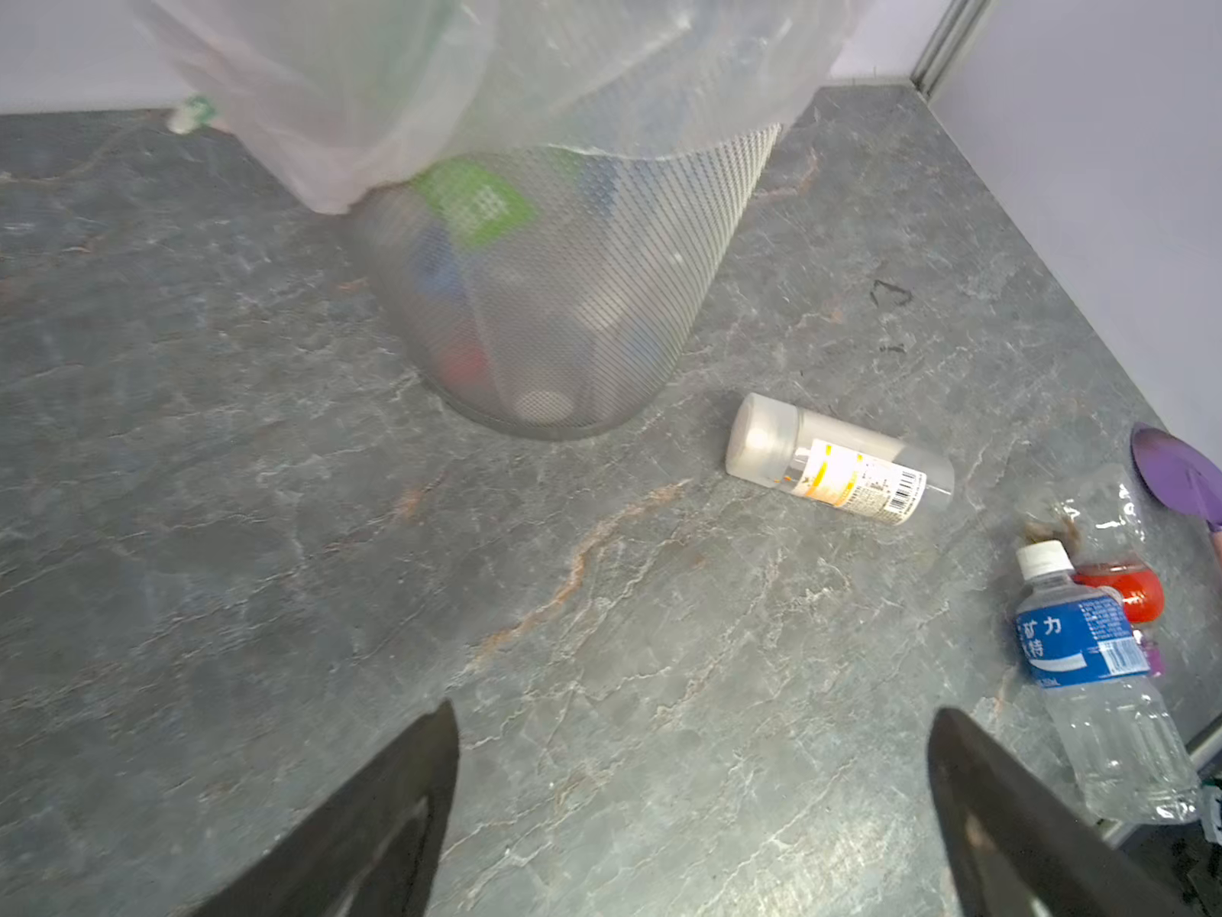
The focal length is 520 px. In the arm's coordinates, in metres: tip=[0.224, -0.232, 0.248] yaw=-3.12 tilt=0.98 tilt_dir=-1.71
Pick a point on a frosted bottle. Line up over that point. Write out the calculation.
Frosted bottle: pixel (841, 471)
Going straight down, the gripper lands at: (578, 752)
Error right in the image ≈ 0.156 m
Error up in the image ≈ 0.153 m
Image right, in the arm's axes = (cos(yaw), sin(yaw)) = (cos(-3.12), sin(-3.12)) = (-1.000, -0.022)
Image up, in the arm's axes = (-sin(yaw), cos(yaw)) = (0.022, -1.000)
Move = error right × image right + error up × image up = 0.156 × (-1.000, -0.022) + 0.153 × (0.022, -1.000) = (-0.153, -0.156) m
New position = tip + move = (0.224, -0.232) + (-0.153, -0.156) = (0.071, -0.388) m
Distance to move = √((-0.153)² + (-0.156)²) = 0.219 m
Lined up before the move (within 0.02 m)? 0.219 ≥ 0.02, so no
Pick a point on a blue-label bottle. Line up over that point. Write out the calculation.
Blue-label bottle: pixel (1080, 659)
Going straight down, the gripper lands at: (578, 752)
Error right in the image ≈ 0.312 m
Error up in the image ≈ 0.045 m
Image right, in the arm's axes = (cos(yaw), sin(yaw)) = (cos(-3.12), sin(-3.12)) = (-1.000, -0.022)
Image up, in the arm's axes = (-sin(yaw), cos(yaw)) = (0.022, -1.000)
Move = error right × image right + error up × image up = 0.312 × (-1.000, -0.022) + 0.045 × (0.022, -1.000) = (-0.311, -0.052) m
New position = tip + move = (0.224, -0.232) + (-0.311, -0.052) = (-0.087, -0.284) m
Distance to move = √((-0.311)² + (-0.052)²) = 0.315 m
Lined up before the move (within 0.02 m)? 0.315 ≥ 0.02, so no
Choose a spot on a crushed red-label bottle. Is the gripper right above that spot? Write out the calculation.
Crushed red-label bottle: pixel (1120, 591)
Going straight down, the gripper lands at: (578, 752)
Error right in the image ≈ 0.372 m
Error up in the image ≈ 0.091 m
Image right, in the arm's axes = (cos(yaw), sin(yaw)) = (cos(-3.12), sin(-3.12)) = (-1.000, -0.022)
Image up, in the arm's axes = (-sin(yaw), cos(yaw)) = (0.022, -1.000)
Move = error right × image right + error up × image up = 0.372 × (-1.000, -0.022) + 0.091 × (0.022, -1.000) = (-0.370, -0.099) m
New position = tip + move = (0.224, -0.232) + (-0.370, -0.099) = (-0.146, -0.331) m
Distance to move = √((-0.370)² + (-0.099)²) = 0.383 m
Lined up (within 0.02 m)? 0.383 ≥ 0.02, so no
